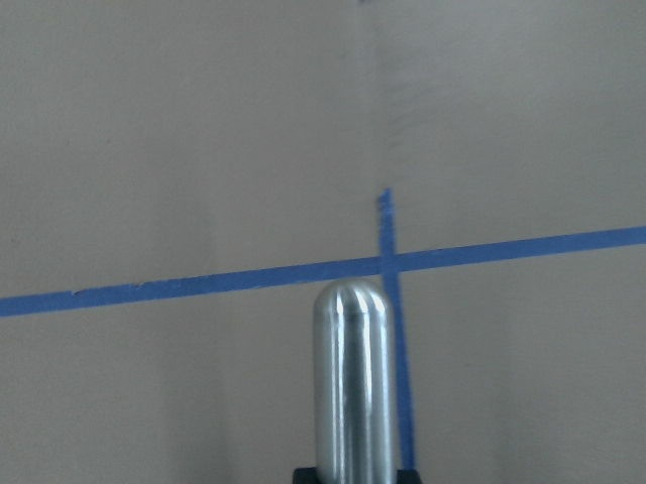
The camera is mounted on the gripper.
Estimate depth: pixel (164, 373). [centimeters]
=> It's 24.6 cm away.
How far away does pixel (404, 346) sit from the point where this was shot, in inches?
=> Approximately 10.0 in.
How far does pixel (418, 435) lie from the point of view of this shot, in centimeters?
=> That's 25.2 cm.
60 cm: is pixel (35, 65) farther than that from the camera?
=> No.
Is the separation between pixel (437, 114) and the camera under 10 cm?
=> No.
